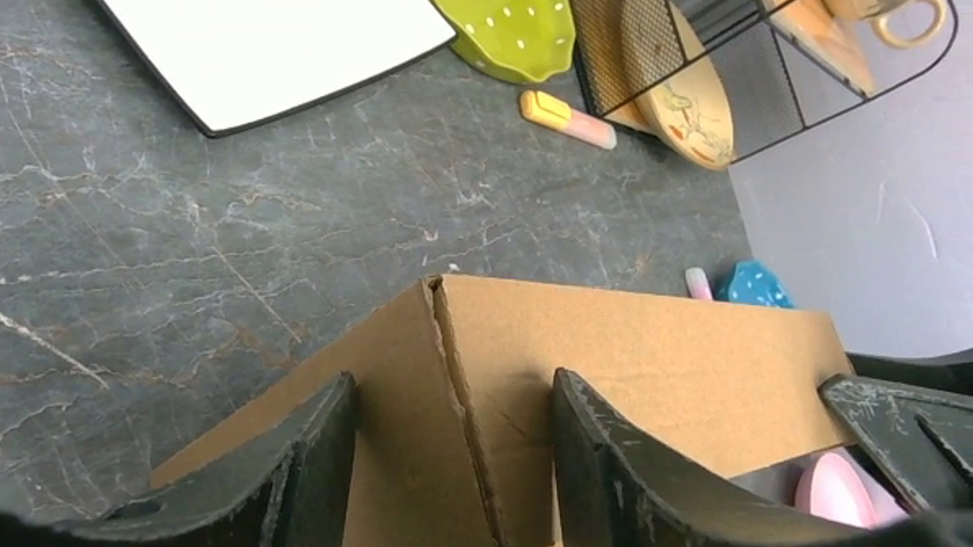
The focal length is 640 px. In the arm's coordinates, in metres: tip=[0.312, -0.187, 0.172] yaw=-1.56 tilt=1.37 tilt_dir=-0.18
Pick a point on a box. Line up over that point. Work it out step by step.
Box: pixel (453, 363)
Where the gripper would land: (452, 387)
Offset right in the image ≈ -0.011 m
Offset up in the image ≈ 0.000 m
Image right, in the arm's axes = (cos(yaw), sin(yaw)) = (cos(-1.56), sin(-1.56)) = (0.011, -1.000)
Image up, in the arm's axes = (-sin(yaw), cos(yaw)) = (1.000, 0.011)
Move = offset right × image right + offset up × image up = -0.011 × (0.011, -1.000) + 0.000 × (1.000, 0.011) = (0.000, 0.011) m
Goal = tip + move = (0.312, -0.187) + (0.000, 0.011) = (0.312, -0.176) m
Distance to move = √(0.000² + 0.011²) = 0.011 m
Lined up to begin with (within 0.02 m)? 0.011 < 0.02, so yes
